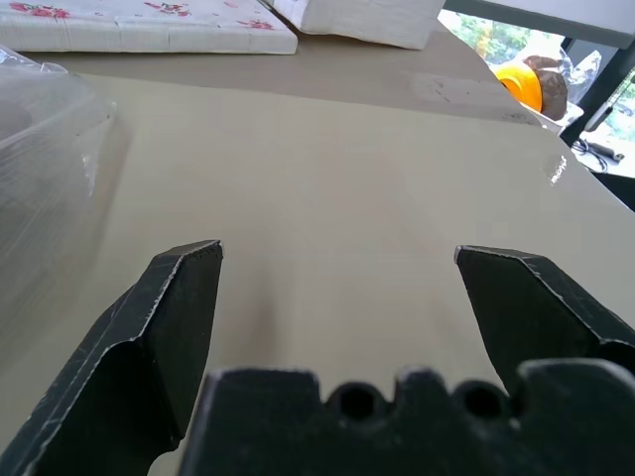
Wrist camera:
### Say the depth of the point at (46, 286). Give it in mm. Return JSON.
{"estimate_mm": 122}

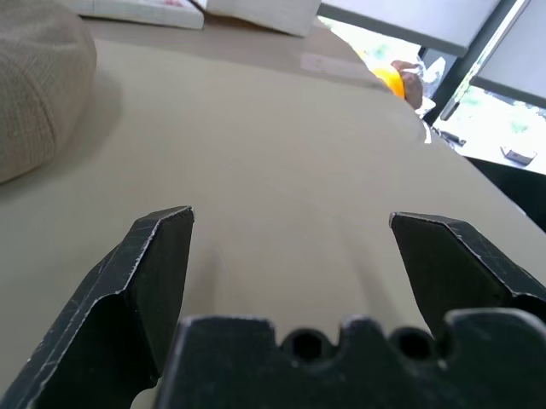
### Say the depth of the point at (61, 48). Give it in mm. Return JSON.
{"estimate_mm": 159}

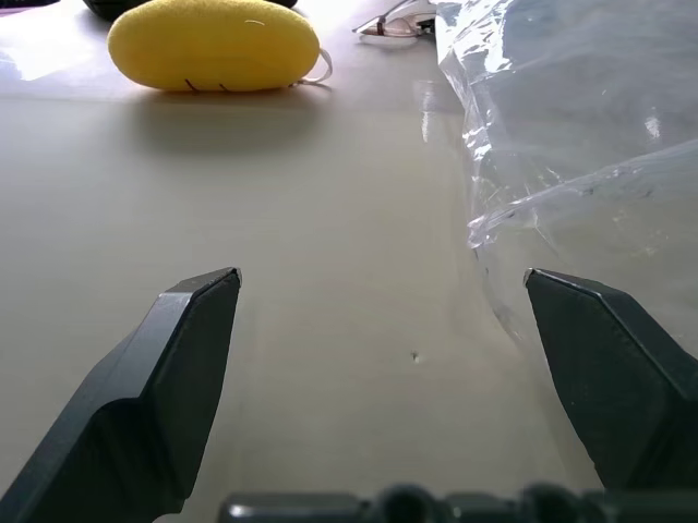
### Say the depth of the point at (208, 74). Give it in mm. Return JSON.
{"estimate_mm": 231}

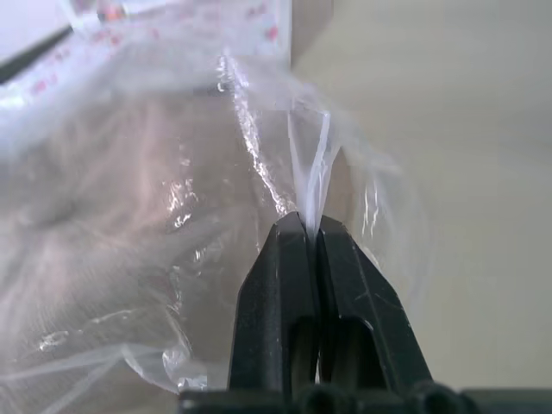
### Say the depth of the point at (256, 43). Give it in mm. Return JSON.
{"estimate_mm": 272}

